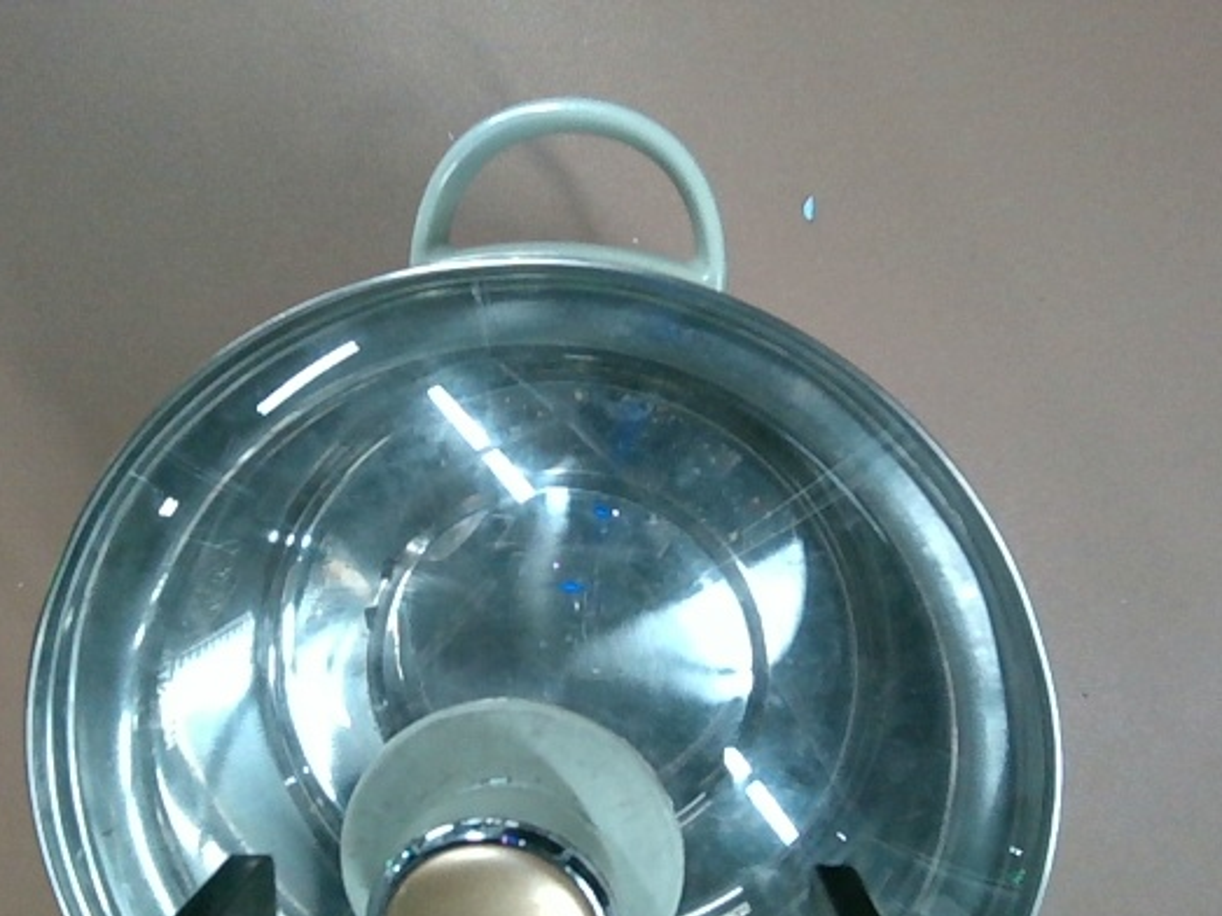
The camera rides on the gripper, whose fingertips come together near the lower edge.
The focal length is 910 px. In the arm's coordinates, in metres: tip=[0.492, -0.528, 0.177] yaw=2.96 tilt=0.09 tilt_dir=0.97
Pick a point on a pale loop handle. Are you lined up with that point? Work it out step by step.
Pale loop handle: pixel (564, 115)
Spot straight below the gripper: (543, 913)
Error right in the picture ≈ 0.000 m
Error up in the picture ≈ 0.160 m
Picture right, in the arm's axes = (cos(yaw), sin(yaw)) = (cos(2.96), sin(2.96)) = (-0.984, 0.181)
Picture up, in the arm's axes = (-sin(yaw), cos(yaw)) = (-0.181, -0.984)
Move = error right · picture right + error up · picture up = 0.000 · (-0.984, 0.181) + 0.160 · (-0.181, -0.984) = (-0.029, -0.157) m
New position = tip + move = (0.492, -0.528) + (-0.029, -0.157) = (0.463, -0.685) m
Distance to move = √((-0.029)² + (-0.157)²) = 0.160 m
Lined up (within 0.02 m)? 0.160 ≥ 0.02, so no
